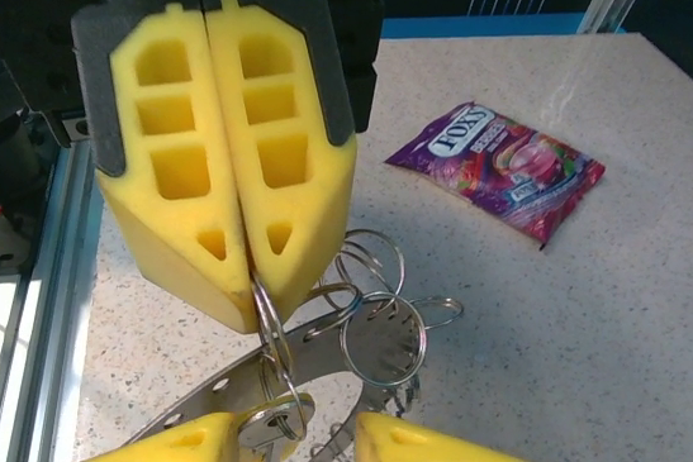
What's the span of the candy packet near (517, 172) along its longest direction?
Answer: The real-world length of the candy packet near (517, 172) comes to approximately 16.4 cm.
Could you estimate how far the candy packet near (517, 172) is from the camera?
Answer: Seen from the camera, the candy packet near (517, 172) lies at a depth of 44.5 cm.
